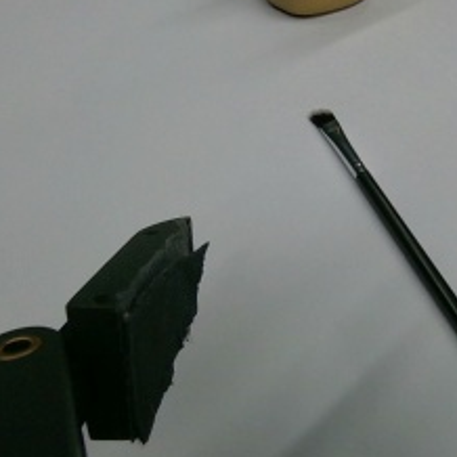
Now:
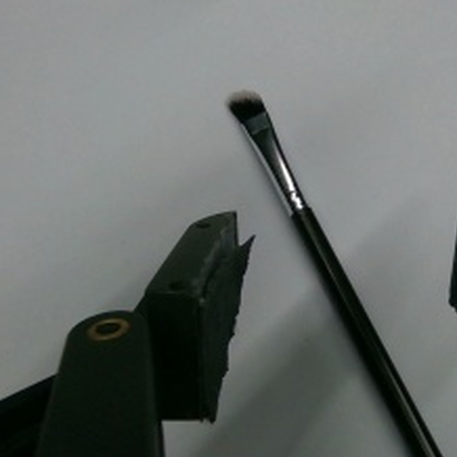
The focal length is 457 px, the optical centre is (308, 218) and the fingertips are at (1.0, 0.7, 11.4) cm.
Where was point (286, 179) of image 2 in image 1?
[351, 155]
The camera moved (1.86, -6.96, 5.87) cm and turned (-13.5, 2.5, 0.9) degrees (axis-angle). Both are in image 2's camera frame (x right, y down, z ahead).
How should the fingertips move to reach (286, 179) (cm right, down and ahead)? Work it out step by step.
In image 1: (351, 155)
Lens distortion: small
Without the rotation = (351, 155) rotated by (13.5, -2.5, -0.9) degrees = (331, 39)
Shift in y = 39 - 179 = -140 px
Pixels from centre = 39 - 218 = -179 px
Depth = (focal length * move down - pixels from centre * move ahead) / shift = (457 * (-6.96) - (-179) * 5.87) / (-140) = (-3180.72 - (-1050.73)) / (-140) = -2129.99 / (-140) = 15.2 cm
Right of the camera = (x - centre x) * depth / focal length = (286 - 308) * 15.2 / 457 = -0.7 cm
Down from the camera = (y - centre y) * depth / focal length = (179 - 218) * 15.2 / 457 = -1.3 cm
From the fingertips = (right, down, depth) - fingertips = (-0.7, -1.3, 15.2) - (1.0, 0.7, 11.4) = (-1.7, -2.0, 3.8) cm
Between the fingers? no
